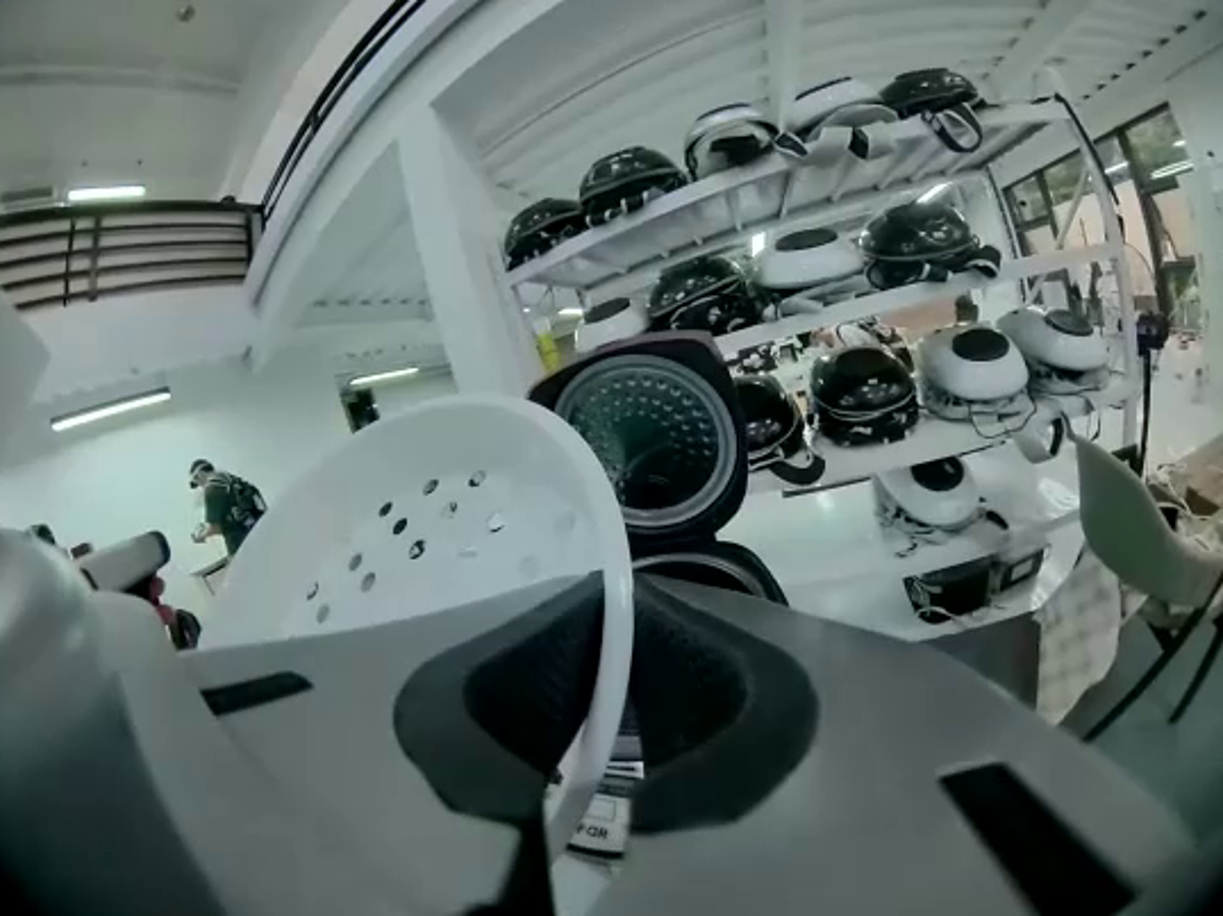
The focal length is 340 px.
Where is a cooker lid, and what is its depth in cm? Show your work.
Location: (655, 419)
Edges: (603, 346), (729, 522)
Size in pixels = √((729 - 603)² + (522 - 346)²) = 216 px
True size ≈ 27.4 cm
Distance from the camera = focal length · true size / size in pixels = 340 · 27.4 / 216 = 43.1 cm
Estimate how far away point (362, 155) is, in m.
1.134
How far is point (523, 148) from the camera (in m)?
1.766
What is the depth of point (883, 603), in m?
1.163
